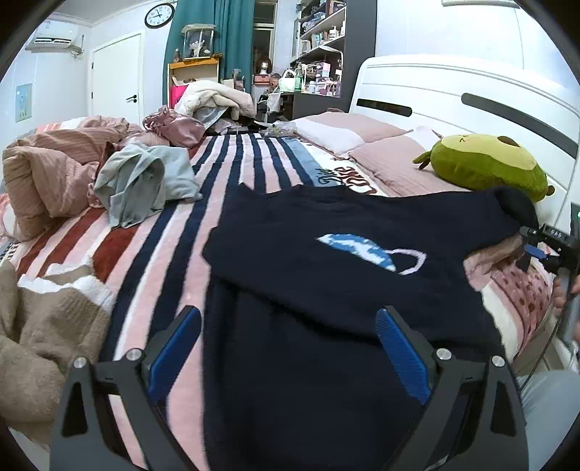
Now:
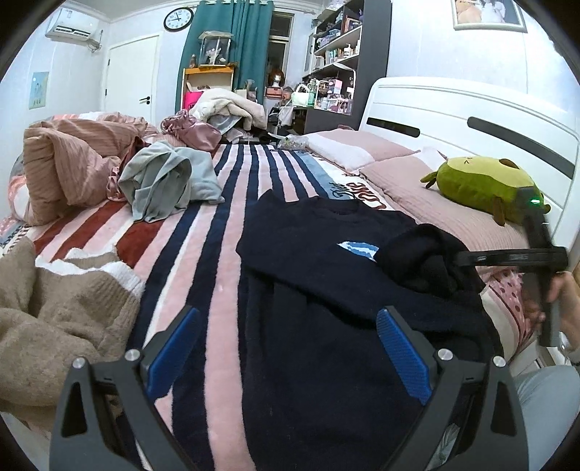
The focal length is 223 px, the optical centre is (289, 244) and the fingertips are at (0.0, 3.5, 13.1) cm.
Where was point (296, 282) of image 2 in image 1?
[266, 288]
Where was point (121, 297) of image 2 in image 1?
[91, 313]
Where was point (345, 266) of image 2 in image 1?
[324, 264]
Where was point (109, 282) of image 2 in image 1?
[78, 299]
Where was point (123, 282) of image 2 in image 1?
[92, 296]
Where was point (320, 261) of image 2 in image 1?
[297, 259]
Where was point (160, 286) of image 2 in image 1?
[129, 296]
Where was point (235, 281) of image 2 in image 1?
[203, 288]
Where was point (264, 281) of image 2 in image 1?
[229, 288]
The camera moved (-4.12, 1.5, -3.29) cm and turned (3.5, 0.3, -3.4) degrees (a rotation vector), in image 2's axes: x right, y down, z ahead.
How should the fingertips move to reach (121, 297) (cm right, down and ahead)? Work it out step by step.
Same point in image 1: (91, 313)
Lens distortion: too large to triangulate
Depth ~ 19.8 cm
Right of the camera ~ -19.4 cm
Down from the camera ~ 6.2 cm
From the fingertips = (right, down, depth) - fingertips = (-19.4, 6.2, 19.8) - (0.0, 3.5, 13.1) = (-19.4, 2.7, 6.7) cm
Between the fingers? no
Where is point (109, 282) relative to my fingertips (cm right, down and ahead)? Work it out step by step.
Same point in image 1: (78, 299)
Lens distortion: too large to triangulate
Depth ~ 18.9 cm
Right of the camera ~ -20.4 cm
Down from the camera ~ 4.4 cm
From the fingertips = (right, down, depth) - fingertips = (-20.4, 4.4, 18.9) - (0.0, 3.5, 13.1) = (-20.4, 0.9, 5.8) cm
Between the fingers? no
